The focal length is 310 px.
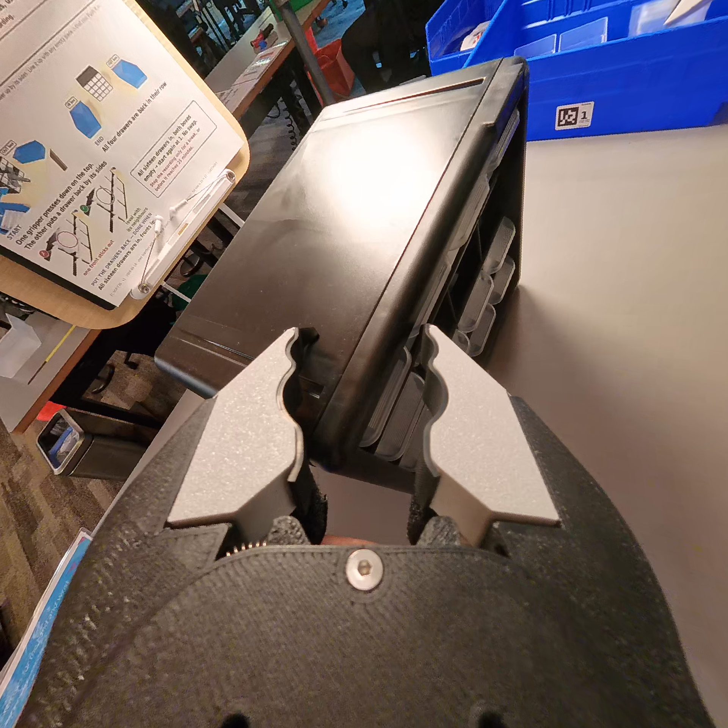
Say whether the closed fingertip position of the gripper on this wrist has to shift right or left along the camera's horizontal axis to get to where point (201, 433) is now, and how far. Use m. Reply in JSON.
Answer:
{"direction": "left", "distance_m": 0.043}

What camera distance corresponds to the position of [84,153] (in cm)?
32.7

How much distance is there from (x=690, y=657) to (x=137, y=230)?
0.624 meters

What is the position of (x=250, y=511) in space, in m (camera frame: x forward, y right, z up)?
(0.064, -0.024, -0.031)

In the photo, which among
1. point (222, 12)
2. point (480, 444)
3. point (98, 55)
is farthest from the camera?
point (222, 12)

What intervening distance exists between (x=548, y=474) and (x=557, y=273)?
34.8 centimetres

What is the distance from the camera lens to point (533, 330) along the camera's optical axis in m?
0.327

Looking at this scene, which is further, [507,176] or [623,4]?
[623,4]

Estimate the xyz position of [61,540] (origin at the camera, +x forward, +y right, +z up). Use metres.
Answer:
(1.778, -1.760, -1.027)

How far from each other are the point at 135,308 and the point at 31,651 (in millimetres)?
473

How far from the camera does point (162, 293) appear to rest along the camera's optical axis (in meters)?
1.829

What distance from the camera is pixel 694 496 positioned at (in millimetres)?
226

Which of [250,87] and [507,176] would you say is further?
[250,87]

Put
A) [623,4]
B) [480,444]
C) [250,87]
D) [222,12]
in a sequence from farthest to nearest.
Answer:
[222,12], [250,87], [623,4], [480,444]

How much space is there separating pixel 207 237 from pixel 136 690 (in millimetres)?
3065

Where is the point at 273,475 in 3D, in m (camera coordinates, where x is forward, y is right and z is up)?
(0.070, -0.021, -0.025)

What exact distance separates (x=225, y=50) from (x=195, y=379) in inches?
210.01

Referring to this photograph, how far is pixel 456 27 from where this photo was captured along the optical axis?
67.2cm

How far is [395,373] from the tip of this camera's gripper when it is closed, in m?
0.026

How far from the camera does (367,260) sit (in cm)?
15.8

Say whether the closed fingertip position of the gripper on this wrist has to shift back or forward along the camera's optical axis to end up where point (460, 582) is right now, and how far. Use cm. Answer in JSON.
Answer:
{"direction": "back", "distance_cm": 10.4}

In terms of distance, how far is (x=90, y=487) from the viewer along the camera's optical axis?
187.7 cm

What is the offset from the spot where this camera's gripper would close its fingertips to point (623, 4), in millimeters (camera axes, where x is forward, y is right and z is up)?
(261, 350, 470)

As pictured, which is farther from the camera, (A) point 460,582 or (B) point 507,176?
(B) point 507,176

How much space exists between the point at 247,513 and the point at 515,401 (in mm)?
77

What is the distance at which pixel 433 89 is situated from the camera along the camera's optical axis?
0.202 metres

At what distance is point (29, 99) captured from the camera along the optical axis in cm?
29.6
